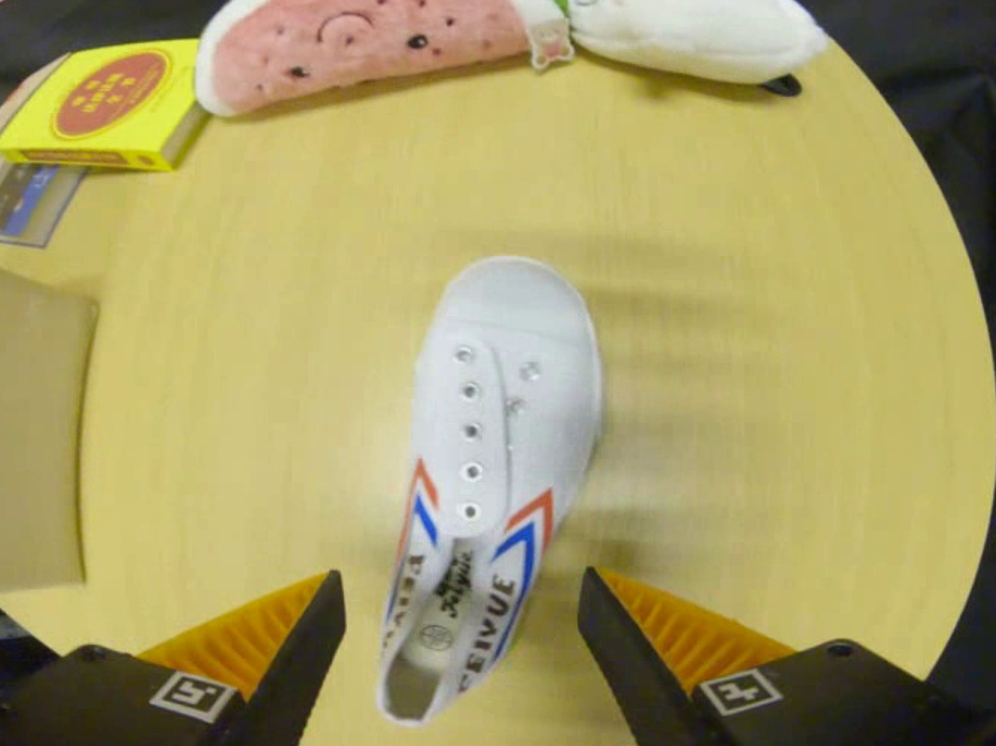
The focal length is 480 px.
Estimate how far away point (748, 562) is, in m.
0.20
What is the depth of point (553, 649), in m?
0.21
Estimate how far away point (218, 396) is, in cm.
27.0
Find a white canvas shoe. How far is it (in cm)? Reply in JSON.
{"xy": [448, 644], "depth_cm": 17.1}
